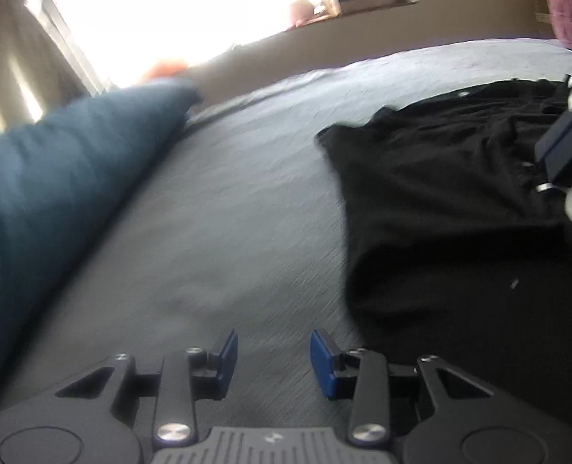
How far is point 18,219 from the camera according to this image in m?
0.250

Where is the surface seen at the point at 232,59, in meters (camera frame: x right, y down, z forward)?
(-0.233, -0.781, 1.334)

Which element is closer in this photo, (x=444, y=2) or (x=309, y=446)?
(x=309, y=446)

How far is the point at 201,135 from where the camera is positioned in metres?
0.531

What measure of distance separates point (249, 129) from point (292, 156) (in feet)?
0.550

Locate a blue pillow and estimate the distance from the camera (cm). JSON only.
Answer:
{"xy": [26, 187], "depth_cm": 26.8}

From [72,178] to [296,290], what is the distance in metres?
0.312

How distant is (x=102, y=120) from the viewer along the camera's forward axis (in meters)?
0.416

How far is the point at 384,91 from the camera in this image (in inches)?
16.94

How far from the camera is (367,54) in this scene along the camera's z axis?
130.1 cm

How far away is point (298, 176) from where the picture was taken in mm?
281

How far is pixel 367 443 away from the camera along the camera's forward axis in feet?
0.178

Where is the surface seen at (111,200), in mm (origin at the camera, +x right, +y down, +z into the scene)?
(-225, -44, 387)

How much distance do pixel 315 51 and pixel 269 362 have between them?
146.4cm

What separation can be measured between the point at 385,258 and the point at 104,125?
17.17 inches

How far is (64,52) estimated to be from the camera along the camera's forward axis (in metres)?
0.961

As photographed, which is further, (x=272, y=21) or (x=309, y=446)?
(x=272, y=21)
